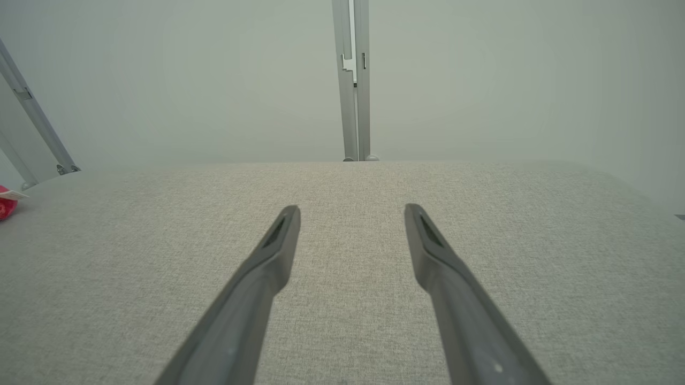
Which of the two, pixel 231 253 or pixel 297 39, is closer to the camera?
pixel 231 253

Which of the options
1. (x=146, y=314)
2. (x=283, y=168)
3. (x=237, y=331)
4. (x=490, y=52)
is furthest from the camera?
(x=490, y=52)

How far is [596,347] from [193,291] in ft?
1.035

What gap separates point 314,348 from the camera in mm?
186

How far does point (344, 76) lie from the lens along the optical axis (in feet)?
2.135

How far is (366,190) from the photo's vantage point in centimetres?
35.3

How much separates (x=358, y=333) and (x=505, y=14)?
67.8cm

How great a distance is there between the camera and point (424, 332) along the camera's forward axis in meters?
0.190

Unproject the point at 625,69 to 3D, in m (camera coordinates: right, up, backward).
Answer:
(0.631, 0.271, -0.552)

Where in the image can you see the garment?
(5, 206)

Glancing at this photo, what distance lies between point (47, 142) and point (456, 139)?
51.71 inches

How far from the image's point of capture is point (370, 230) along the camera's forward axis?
0.926 ft

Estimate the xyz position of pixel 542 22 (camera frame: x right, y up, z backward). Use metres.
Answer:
(0.423, 0.357, -0.536)

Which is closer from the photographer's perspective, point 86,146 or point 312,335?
point 312,335

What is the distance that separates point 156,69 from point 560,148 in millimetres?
1088

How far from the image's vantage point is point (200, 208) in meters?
0.339

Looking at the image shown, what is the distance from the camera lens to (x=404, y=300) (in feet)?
0.694

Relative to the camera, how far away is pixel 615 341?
6.91 inches
